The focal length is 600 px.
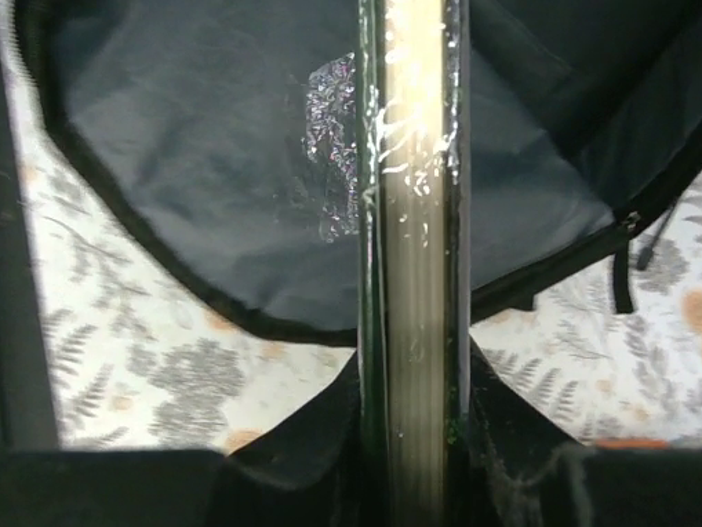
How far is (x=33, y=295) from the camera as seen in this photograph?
42.6 centimetres

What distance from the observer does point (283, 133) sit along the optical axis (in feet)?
0.818

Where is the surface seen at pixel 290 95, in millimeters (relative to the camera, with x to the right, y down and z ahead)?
(-25, -70, 256)

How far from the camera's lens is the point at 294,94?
0.256 metres

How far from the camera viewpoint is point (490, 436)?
78 millimetres

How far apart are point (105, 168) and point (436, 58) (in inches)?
7.62

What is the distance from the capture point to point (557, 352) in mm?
479

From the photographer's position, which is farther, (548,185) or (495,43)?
(495,43)

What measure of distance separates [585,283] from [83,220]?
39.7 centimetres

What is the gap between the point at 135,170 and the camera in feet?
0.785

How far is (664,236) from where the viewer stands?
527mm

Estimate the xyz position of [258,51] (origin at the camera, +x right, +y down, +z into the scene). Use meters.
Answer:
(-0.038, -0.088, 0.256)

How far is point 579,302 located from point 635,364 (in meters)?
0.073

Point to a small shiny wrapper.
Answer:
[331, 138]

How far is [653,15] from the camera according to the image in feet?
0.797

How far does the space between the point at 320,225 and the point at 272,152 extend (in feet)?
0.121

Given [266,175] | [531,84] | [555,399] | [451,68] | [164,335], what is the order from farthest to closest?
[555,399]
[164,335]
[531,84]
[266,175]
[451,68]

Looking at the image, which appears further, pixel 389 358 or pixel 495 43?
pixel 495 43
